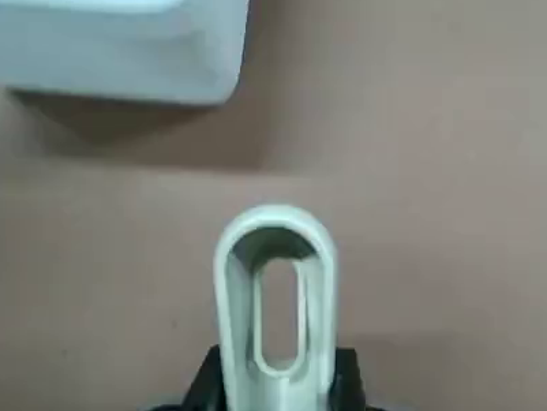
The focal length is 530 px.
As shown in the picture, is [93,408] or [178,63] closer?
[178,63]

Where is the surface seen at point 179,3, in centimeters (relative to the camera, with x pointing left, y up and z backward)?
(3.1, 6.7, -17.8)

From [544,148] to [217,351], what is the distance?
0.226 metres

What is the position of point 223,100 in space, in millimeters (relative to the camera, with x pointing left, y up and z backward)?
(27, 56, -286)

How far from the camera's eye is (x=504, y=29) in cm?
29.2

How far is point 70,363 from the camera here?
11.16 inches

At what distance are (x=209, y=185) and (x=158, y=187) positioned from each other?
27 mm

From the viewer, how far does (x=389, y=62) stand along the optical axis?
0.293 metres

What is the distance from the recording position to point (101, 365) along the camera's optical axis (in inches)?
11.12

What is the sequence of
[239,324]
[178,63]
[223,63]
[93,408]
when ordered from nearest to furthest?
[239,324]
[178,63]
[223,63]
[93,408]

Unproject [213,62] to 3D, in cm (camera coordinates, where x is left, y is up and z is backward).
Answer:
(2.6, 6.3, -23.5)

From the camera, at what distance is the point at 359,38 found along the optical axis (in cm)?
29.6

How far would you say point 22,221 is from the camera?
295 mm

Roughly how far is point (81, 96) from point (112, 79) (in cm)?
5.4

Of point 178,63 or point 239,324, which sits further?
point 178,63

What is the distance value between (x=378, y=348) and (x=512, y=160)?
0.413ft

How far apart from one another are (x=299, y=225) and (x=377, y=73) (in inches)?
7.23

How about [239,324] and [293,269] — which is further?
[293,269]

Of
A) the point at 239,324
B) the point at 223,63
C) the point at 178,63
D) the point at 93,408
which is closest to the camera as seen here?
the point at 239,324

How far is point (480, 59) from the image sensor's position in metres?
0.290

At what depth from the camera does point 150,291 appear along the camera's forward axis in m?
0.286

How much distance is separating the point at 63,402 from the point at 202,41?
0.198 m

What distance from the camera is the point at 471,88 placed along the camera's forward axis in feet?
0.947
